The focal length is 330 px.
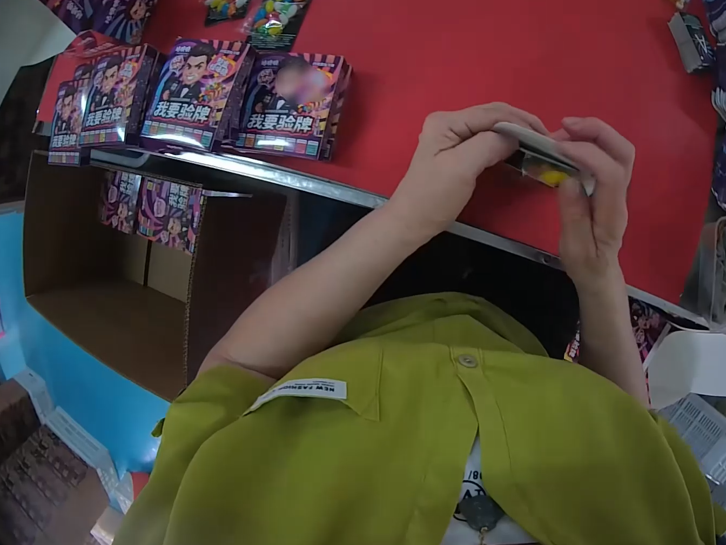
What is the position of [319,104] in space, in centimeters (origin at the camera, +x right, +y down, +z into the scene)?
(-4.1, -14.1, 25.6)

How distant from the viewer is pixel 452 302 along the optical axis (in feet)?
1.06

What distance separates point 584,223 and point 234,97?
0.29 meters

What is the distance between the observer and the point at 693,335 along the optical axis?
0.55 metres

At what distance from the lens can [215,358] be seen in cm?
27.0

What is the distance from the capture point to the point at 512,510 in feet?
0.44

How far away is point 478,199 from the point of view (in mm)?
345

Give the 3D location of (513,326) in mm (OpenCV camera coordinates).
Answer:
(156, 58, 321)

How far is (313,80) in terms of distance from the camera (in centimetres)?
25.1

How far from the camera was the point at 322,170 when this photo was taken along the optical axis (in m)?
0.31

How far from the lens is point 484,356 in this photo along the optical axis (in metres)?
0.21

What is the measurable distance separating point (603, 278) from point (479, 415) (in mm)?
143

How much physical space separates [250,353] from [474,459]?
0.19 metres

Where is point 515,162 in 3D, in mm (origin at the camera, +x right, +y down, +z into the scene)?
(102, -76, 202)

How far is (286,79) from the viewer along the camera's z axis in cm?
25.5
